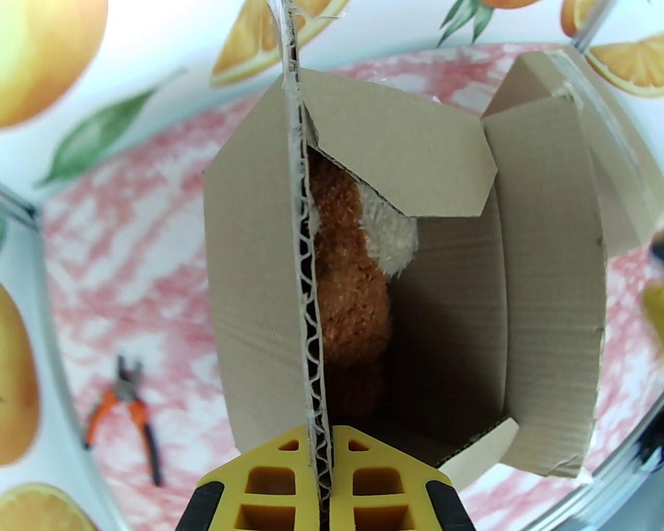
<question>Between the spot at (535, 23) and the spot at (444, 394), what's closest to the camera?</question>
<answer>spot at (444, 394)</answer>
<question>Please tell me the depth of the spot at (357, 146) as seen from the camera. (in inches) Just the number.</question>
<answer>5.2</answer>
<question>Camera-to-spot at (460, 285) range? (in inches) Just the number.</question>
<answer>8.6</answer>
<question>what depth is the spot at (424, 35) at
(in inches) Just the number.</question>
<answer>17.8</answer>
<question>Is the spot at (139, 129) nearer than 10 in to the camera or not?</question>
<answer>No</answer>
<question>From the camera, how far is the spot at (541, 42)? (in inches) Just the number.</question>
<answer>19.6</answer>
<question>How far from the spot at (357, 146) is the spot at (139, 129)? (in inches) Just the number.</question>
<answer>17.0</answer>
